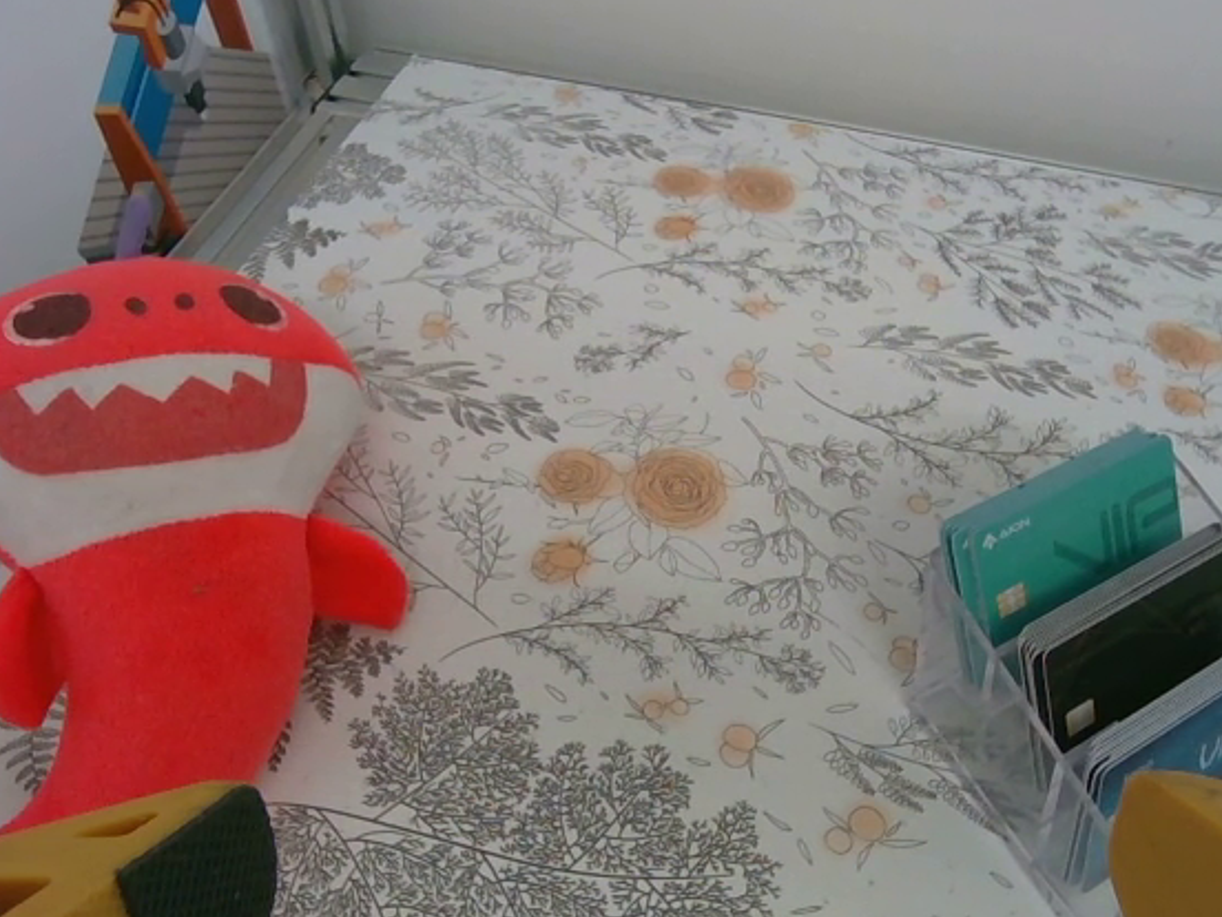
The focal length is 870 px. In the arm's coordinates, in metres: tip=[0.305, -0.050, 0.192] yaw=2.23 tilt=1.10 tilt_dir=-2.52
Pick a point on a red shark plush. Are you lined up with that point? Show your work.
Red shark plush: at (160, 519)
Going straight down, the gripper lands: below the image
Gap right in the image: about -0.142 m
Gap up in the image: about 0.116 m
Image right, in the arm's axes = (cos(yaw), sin(yaw)) = (cos(2.23), sin(2.23)) = (-0.612, 0.790)
Image up, in the arm's axes = (-sin(yaw), cos(yaw)) = (-0.790, -0.612)
Move = gap right * image right + gap up * image up = -0.142 * (-0.612, 0.790) + 0.116 * (-0.790, -0.612) = (-0.005, -0.183) m
Target = tip + move = (0.305, -0.050) + (-0.005, -0.183) = (0.300, -0.233) m
Distance to move = sqrt((-0.005)^2 + (-0.183)^2) = 0.183 m
Lined up (within 0.02 m)? 0.183 >= 0.02, so no
